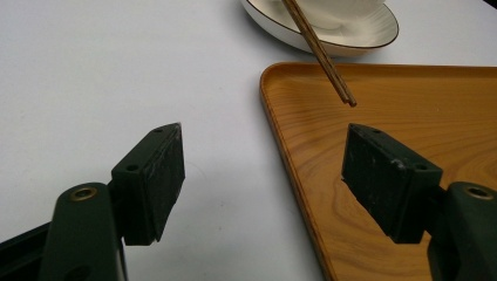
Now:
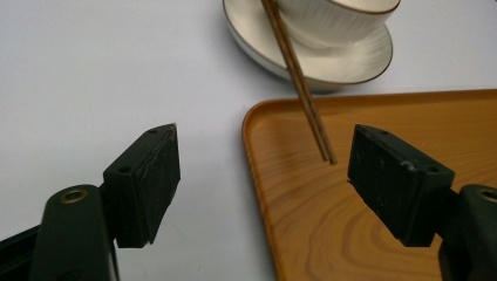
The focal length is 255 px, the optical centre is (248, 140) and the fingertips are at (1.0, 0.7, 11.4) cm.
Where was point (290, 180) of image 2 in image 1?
[309, 132]
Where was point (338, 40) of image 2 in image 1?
[346, 15]
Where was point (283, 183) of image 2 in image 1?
[302, 133]
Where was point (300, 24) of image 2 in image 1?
[311, 1]
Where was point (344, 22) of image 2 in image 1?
out of view
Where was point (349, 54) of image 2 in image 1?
[357, 29]
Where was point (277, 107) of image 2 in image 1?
[292, 69]
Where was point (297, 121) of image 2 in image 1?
[312, 83]
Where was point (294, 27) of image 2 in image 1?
[306, 6]
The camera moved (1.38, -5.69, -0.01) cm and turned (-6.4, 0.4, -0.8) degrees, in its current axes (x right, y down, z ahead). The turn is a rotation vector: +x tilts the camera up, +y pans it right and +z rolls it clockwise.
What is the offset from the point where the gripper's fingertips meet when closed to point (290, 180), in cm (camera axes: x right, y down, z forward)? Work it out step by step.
Same point in image 1: (309, 132)
Lens distortion: small
With the camera's turn undone = (309, 132) rotated by (6.4, -0.4, 0.8) degrees = (308, 104)
Disparity in y = 104 - 180 = -76 px
Pixels from centre = 104 - 140 = -36 px
Depth = (focal length * move down - pixels from centre * move ahead) / disparity = (255 * (-5.69) - (-36) * (-0.01)) / (-76) = (-1450.95 - 0.36) / (-76) = -1451.31 / (-76) = 19.1 cm
Right of the camera = (x - centre x) * depth / focal length = (290 - 248) * 19.1 / 255 = 3.1 cm
Down from the camera = (y - centre y) * depth / focal length = (180 - 140) * 19.1 / 255 = 3.0 cm
Offset = (right, down, depth) - fingertips = (3.1, 3.0, 19.1) - (1.0, 0.7, 11.4) = (2.1, 2.3, 7.7) cm
Would closing now pinch that exact spot? no
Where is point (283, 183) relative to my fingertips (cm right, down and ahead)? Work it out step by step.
Same point in image 1: (302, 133)
Lens distortion: small
With the camera's turn undone = (302, 133) rotated by (6.4, -0.4, 0.8) degrees = (301, 105)
Disparity in y = 105 - 183 = -78 px
Pixels from centre = 105 - 140 = -35 px
Depth = (focal length * move down - pixels from centre * move ahead) / disparity = (255 * (-5.69) - (-35) * (-0.01)) / (-78) = (-1450.95 - 0.35) / (-78) = -1451.3 / (-78) = 18.6 cm
Right of the camera = (x - centre x) * depth / focal length = (283 - 248) * 18.6 / 255 = 2.6 cm
Down from the camera = (y - centre y) * depth / focal length = (183 - 140) * 18.6 / 255 = 3.1 cm
Offset = (right, down, depth) - fingertips = (2.6, 3.1, 18.6) - (1.0, 0.7, 11.4) = (1.6, 2.4, 7.2) cm
Would closing now pinch that exact spot? no
